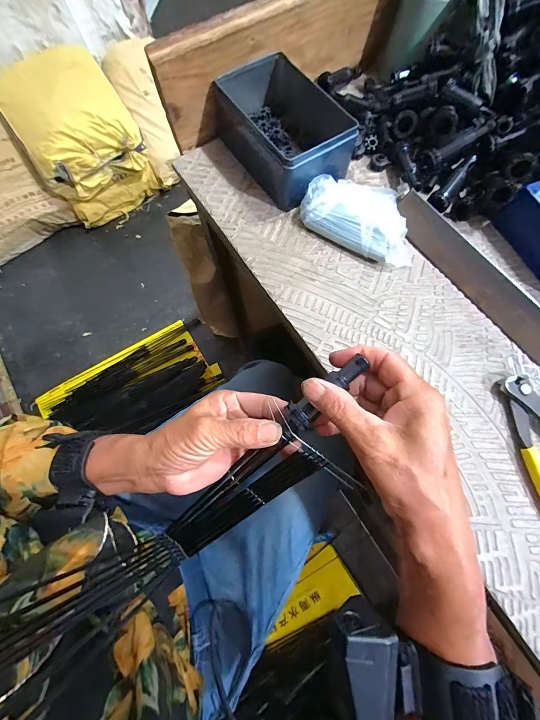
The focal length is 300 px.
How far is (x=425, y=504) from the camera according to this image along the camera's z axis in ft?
0.533

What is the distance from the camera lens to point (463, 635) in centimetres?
15.8

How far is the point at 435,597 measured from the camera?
163 mm

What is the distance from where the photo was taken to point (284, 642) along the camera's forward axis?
34.33 inches

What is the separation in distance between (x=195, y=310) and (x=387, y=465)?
1.074 metres

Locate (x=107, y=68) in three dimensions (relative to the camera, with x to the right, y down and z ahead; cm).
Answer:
(-66.6, -119.4, 122.9)

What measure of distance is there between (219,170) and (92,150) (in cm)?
103.6

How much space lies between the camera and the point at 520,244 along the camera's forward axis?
0.330 m

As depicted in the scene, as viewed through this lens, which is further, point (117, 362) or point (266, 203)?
point (117, 362)

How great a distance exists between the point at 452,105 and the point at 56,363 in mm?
1283

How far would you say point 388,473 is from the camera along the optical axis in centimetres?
17.0

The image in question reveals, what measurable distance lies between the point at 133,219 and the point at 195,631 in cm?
140.4

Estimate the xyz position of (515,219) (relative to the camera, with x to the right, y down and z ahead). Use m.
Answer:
(0.266, -0.152, 0.325)

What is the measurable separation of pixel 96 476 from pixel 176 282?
40.04 inches

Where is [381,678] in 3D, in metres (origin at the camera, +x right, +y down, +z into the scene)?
(0.061, 0.175, 0.165)

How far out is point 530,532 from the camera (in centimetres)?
25.2

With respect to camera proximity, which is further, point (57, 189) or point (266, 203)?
point (57, 189)

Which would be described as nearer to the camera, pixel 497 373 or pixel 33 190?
pixel 497 373

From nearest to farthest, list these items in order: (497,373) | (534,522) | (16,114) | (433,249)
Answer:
(534,522), (497,373), (433,249), (16,114)

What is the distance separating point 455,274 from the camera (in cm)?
32.3

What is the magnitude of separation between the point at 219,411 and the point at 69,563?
13.6 cm

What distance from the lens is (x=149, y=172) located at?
1242 mm

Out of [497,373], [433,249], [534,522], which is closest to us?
[534,522]
